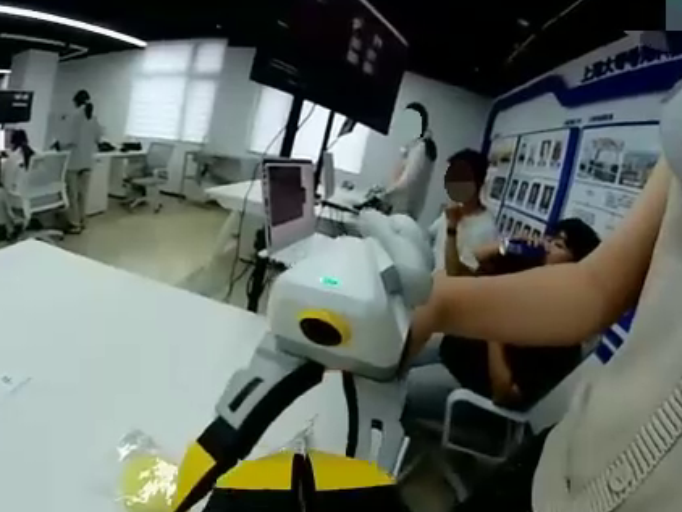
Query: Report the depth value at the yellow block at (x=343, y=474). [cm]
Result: 8.0 cm
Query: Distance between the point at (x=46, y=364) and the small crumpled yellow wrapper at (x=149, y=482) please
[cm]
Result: 32.8 cm
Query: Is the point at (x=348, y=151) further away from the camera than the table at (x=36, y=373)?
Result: Yes
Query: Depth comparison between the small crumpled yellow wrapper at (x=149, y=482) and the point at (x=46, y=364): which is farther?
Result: The point at (x=46, y=364)
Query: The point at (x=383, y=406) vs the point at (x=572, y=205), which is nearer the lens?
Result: The point at (x=383, y=406)
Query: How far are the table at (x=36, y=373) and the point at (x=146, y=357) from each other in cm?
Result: 21.3 cm
